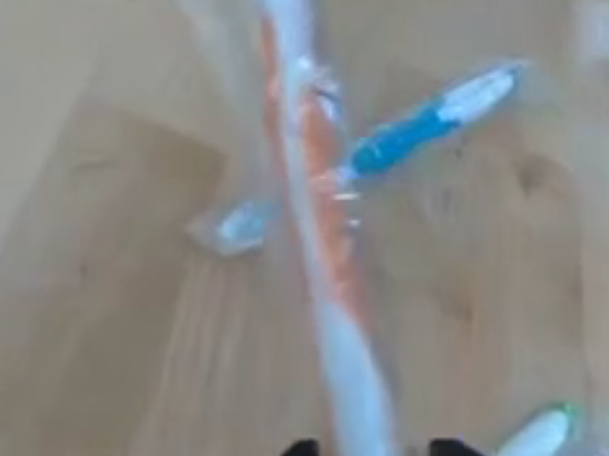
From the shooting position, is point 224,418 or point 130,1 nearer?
point 224,418

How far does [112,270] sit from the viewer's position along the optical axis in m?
0.223

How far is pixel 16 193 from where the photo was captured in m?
0.224

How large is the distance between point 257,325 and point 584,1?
29.1 cm

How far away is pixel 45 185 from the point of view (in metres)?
0.230

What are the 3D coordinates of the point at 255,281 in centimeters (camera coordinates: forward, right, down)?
(24.3, -1.4, 1.6)

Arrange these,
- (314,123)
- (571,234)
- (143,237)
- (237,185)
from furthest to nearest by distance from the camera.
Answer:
(571,234), (237,185), (143,237), (314,123)

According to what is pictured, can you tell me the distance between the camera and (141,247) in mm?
232

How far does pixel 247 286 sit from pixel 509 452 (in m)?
0.092

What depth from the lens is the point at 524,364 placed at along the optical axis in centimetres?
27.2

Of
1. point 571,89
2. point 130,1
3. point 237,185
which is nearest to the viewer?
point 237,185

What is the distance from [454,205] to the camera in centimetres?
30.2

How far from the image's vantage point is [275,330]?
236mm

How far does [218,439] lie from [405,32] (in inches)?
8.01

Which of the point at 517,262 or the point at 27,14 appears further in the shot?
the point at 517,262

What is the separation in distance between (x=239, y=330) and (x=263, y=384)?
0.017 meters

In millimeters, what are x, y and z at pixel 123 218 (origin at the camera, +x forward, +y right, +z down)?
(235, -51, -2)

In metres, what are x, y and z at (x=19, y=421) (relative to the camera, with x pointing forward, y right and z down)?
(0.188, -0.066, 0.044)

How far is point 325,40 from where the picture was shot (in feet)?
1.063

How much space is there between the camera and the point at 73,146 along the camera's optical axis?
0.242 meters

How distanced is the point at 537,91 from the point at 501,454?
0.600ft

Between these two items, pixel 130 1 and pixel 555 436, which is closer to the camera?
pixel 555 436

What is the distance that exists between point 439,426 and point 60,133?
0.453ft
